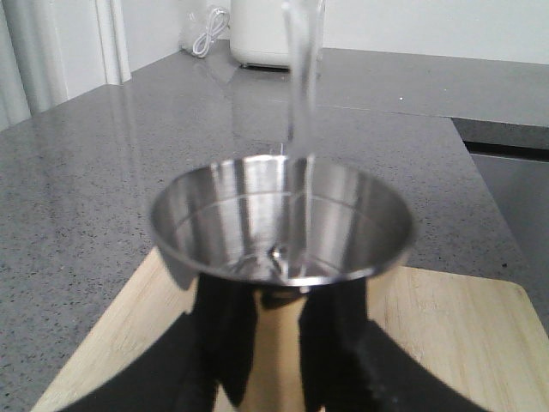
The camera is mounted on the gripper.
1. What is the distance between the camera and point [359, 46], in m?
Looks like 1.26 m.
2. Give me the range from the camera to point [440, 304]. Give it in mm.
It's roughly 291 mm from the lens.
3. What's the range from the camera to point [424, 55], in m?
1.25 m or so.
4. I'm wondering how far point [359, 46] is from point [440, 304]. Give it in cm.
Around 110 cm, point to point.
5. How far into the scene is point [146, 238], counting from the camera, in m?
It's roughly 0.37 m from the lens.
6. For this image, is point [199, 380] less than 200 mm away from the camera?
yes
